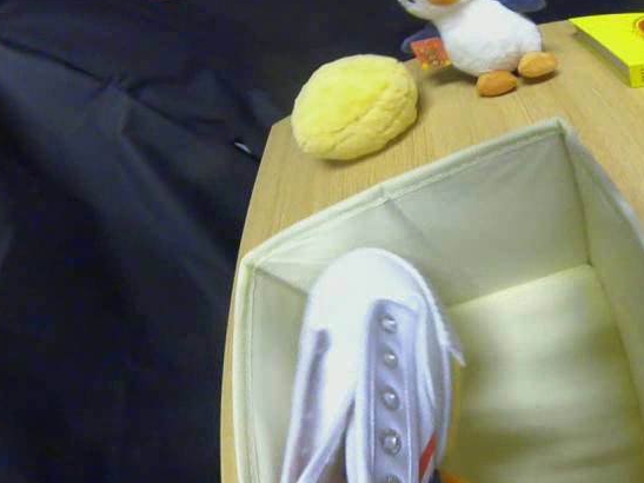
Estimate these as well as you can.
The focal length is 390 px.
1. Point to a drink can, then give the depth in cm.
drink can not found
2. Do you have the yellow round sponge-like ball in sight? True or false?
true
